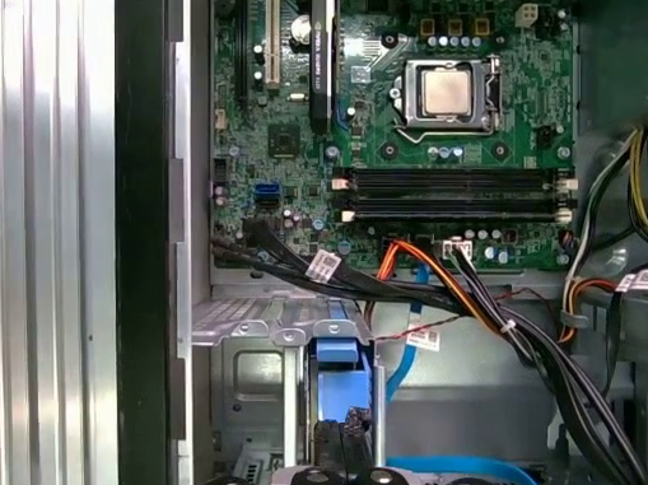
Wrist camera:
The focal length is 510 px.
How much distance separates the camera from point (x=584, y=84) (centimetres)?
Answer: 35.0
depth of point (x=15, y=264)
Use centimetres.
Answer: 35.6
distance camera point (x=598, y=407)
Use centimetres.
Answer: 26.1
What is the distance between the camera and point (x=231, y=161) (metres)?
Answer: 0.339
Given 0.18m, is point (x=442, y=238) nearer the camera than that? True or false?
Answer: false
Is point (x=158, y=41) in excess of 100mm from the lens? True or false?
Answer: true
